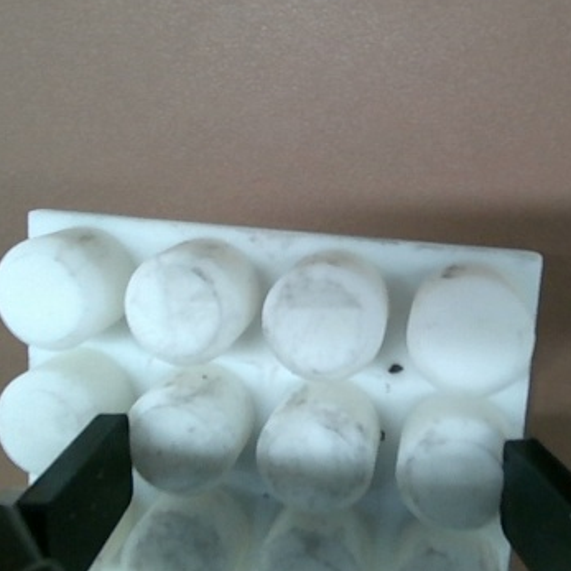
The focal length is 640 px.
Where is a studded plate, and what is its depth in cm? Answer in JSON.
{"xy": [285, 344], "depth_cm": 12.9}
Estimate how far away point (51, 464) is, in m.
0.12
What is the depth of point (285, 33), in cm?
15.8
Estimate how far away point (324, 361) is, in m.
0.13
